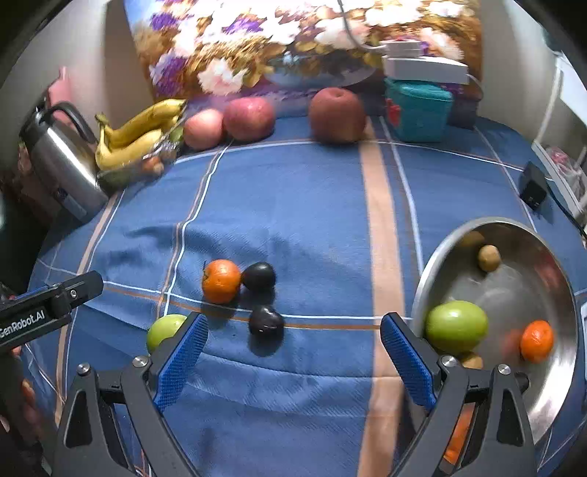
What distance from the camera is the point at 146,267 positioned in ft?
0.746

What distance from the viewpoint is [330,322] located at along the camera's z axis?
168 mm

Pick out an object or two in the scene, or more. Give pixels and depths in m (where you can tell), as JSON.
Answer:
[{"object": "green apple", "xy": [166, 330], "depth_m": 0.152}, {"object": "black adapter", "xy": [532, 190]}, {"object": "teal box", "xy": [418, 109], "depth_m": 0.212}, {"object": "steel bowl", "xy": [550, 404]}]

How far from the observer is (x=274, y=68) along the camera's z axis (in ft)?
0.865

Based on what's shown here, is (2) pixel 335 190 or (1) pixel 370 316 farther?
(2) pixel 335 190

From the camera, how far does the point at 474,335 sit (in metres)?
0.112

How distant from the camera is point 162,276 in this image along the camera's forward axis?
0.216m

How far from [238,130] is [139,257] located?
22.2 cm

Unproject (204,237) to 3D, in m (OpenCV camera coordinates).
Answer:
(-0.093, -0.015, 0.224)

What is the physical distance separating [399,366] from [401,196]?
0.588 feet

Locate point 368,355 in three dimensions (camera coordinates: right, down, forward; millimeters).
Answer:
(57, 78, 151)

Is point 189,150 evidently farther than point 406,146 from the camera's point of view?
Yes

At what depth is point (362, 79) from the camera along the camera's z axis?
25.9 centimetres

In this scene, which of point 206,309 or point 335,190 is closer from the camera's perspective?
point 206,309

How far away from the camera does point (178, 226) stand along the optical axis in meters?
0.235

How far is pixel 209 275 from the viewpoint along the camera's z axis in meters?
0.175

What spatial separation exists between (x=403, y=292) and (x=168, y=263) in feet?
0.775

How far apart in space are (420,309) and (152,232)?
29.5 cm
